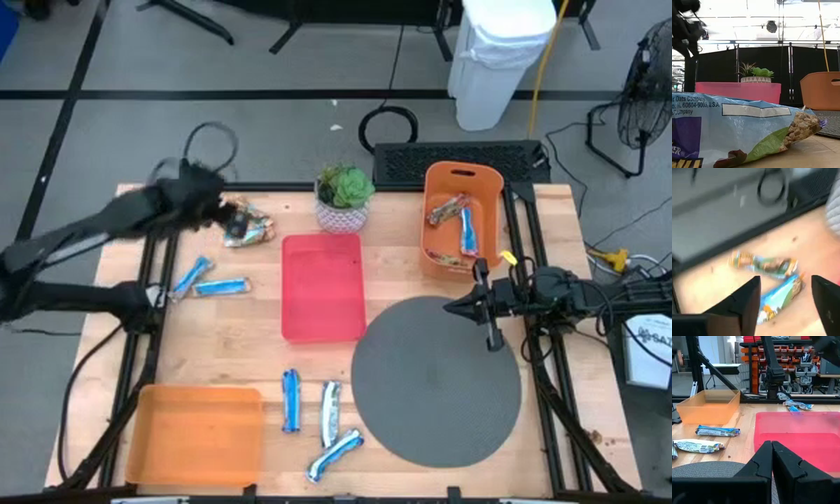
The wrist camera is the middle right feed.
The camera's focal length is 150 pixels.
> How far do the fingertips need to slide left or right to match up with the tan-green bar at column 762, row 263?
left 2.9 centimeters
> Robot, how far forward along the approach axis is the tan-green bar at column 762, row 263 from your fingertips?
around 19.2 centimeters
